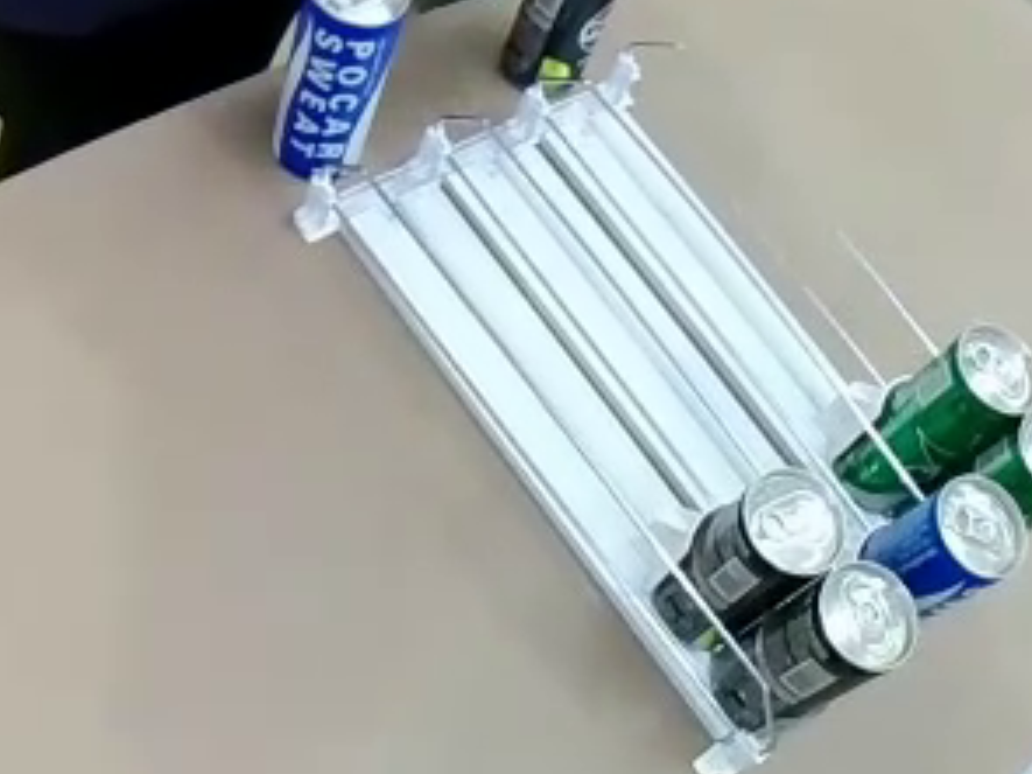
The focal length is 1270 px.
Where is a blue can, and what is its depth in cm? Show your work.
Pixel: (963, 537)
Endpoints: (921, 504), (980, 591)
Size in pixels = √((980 - 921)² + (591 - 504)²) = 105 px
Physical size ≈ 4.9 cm
Depth = focal length × physical size / size in pixels = 1270 × 4.9 / 105 = 59.3 cm
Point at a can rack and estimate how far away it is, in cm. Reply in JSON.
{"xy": [589, 309], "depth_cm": 70.8}
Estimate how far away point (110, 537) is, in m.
0.570
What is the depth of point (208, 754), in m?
0.550
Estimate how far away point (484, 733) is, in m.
0.602
